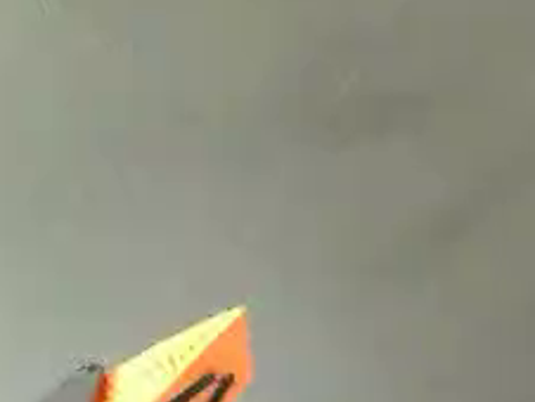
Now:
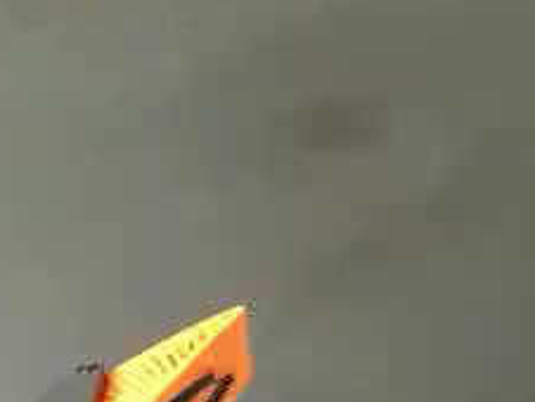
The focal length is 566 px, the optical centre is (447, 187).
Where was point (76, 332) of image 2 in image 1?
[243, 243]
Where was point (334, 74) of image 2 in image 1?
[469, 35]
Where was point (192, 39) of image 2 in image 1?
out of view
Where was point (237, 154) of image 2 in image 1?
[385, 100]
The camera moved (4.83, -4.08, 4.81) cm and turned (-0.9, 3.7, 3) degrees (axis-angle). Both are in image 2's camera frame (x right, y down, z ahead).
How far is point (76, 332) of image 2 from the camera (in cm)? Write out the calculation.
In image 1: (243, 243)
Lens distortion: small
Without the rotation = (243, 243) rotated by (0.9, -3.7, -3) degrees = (204, 247)
Shift in x = 204 - 76 = 128 px
Pixels from centre = 204 - 447 = -243 px
Depth = (focal length × move right - pixels from centre × move ahead) / shift = (566 × 4.83 - (-243) × 4.81) / 128 = (2733.78 - (-1168.83)) / 128 = 3902.61 / 128 = 30.5 cm
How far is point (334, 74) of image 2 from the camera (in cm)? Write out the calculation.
In image 1: (469, 35)
Lens distortion: small
Without the rotation = (469, 35) rotated by (0.9, -3.7, -3) degrees = (424, 25)
Shift in x = 424 - 334 = 90 px
Pixels from centre = 424 - 447 = -23 px
Depth = (focal length × move right - pixels from centre × move ahead) / shift = (566 × 4.83 - (-23) × 4.81) / 90 = (2733.78 - (-110.63)) / 90 = 2844.41 / 90 = 31.6 cm
